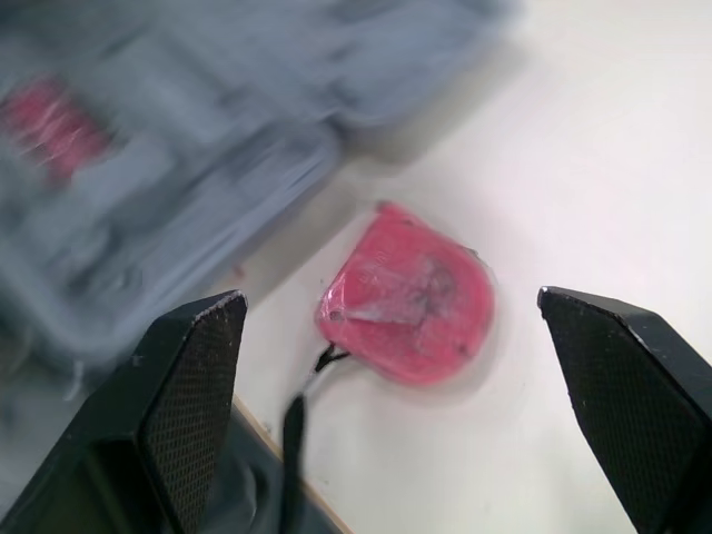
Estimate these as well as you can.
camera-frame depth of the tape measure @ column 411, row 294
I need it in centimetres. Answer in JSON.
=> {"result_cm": 15.9}
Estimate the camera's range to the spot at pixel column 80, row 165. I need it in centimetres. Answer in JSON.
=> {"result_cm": 16.4}
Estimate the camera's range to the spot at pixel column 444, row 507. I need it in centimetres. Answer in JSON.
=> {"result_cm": 14.4}
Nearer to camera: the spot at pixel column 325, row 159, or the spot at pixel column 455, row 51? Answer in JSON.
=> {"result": "spot at pixel column 325, row 159"}
